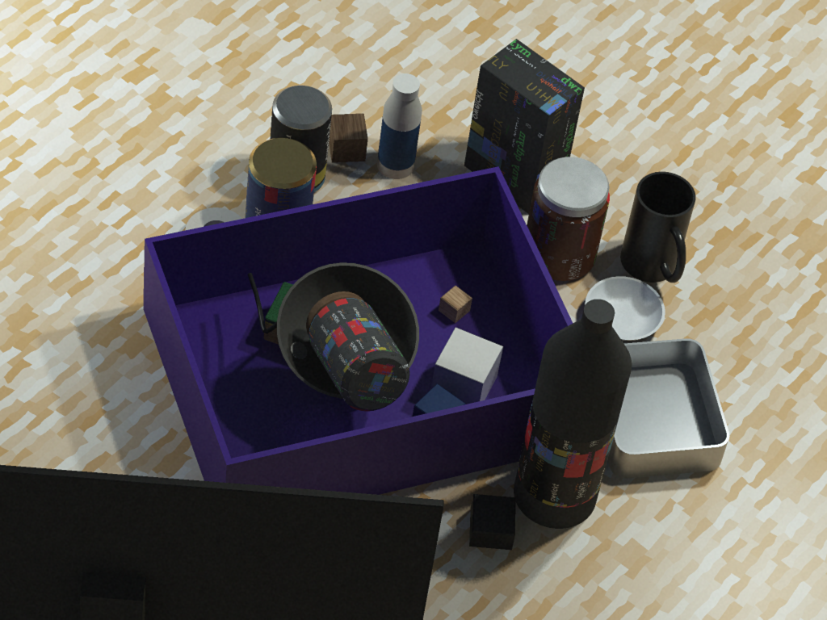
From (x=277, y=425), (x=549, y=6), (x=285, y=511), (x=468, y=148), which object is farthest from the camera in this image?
(x=549, y=6)

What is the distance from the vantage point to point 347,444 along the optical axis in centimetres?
261.1

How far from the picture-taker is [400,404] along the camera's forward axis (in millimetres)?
2777

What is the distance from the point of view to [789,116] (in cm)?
309.7

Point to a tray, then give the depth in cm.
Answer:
(669, 413), 280.3 cm

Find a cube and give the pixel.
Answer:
(468, 366)

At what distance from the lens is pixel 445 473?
8.917ft

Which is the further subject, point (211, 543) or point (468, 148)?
point (468, 148)

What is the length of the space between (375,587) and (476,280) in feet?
2.19

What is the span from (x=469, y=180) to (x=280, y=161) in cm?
20.7

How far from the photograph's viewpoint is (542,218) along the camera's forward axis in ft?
9.31

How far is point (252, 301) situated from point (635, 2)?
26.60 inches

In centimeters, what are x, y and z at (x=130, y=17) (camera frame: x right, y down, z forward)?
(-33.7, -34.9, 309.6)

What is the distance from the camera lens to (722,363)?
285.6cm

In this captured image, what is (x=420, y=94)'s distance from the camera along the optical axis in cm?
306.3

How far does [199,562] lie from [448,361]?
0.55 meters

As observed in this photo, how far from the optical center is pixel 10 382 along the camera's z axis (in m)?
2.75

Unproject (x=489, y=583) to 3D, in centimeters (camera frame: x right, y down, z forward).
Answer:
(7.7, 27.9, 265.2)

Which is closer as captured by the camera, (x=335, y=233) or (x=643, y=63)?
(x=335, y=233)
